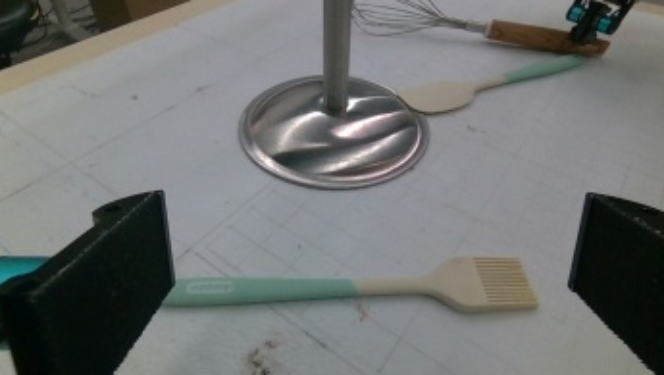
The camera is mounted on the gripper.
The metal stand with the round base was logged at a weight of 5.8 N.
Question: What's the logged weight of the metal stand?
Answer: The metal stand's logged weight is 5.8 N.

Question: Is the pastry brush at (355,289) out past 160 mm from the camera? Reply YES or NO.
Answer: YES

Question: Where along the depth axis is the surface at (343,314), counting from the camera in millimetres? Leave out the unit.
Answer: 213

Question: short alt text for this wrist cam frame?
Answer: Kitchen utensils around a metal stand

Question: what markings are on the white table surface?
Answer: faint thin straight lines

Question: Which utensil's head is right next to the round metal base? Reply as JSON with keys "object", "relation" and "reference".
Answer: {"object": "spatula", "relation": "next to", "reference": "round metal base"}

